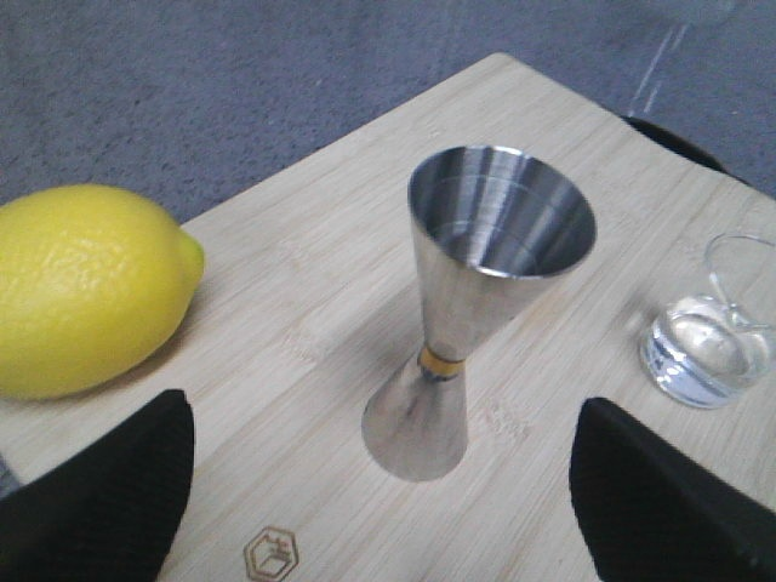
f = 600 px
Q1. Robot, how far forward along the gripper's pointing direction is the jigger at (502, 224) from your fingertips?
A1. Roughly 5.9 centimetres.

Q2. What's the lateral misalignment of the jigger at (502, 224) relative to the jaws?
A2. Right 3.2 centimetres.

